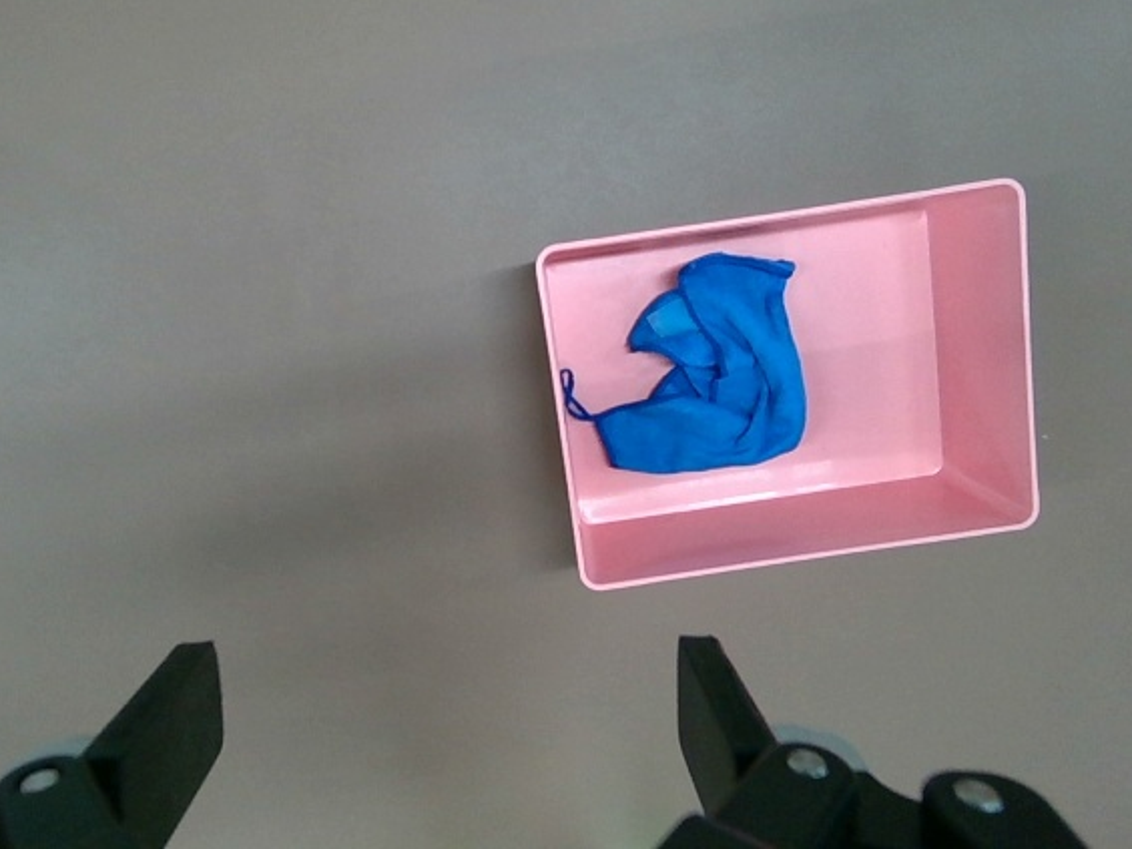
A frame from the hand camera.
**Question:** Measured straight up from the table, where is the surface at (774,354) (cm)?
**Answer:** 2.6

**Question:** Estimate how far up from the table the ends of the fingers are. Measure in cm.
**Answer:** 46.3

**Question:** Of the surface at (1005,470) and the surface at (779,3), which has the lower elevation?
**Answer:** surface at (779,3)

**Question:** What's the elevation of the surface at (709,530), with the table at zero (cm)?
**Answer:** 3.2

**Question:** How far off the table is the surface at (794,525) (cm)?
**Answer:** 4.4

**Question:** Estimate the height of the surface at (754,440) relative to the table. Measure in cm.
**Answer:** 1.9

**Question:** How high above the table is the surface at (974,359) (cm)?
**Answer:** 4.0

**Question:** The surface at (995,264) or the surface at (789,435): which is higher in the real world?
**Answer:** surface at (995,264)

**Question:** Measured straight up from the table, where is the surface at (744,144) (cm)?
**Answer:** 0.0

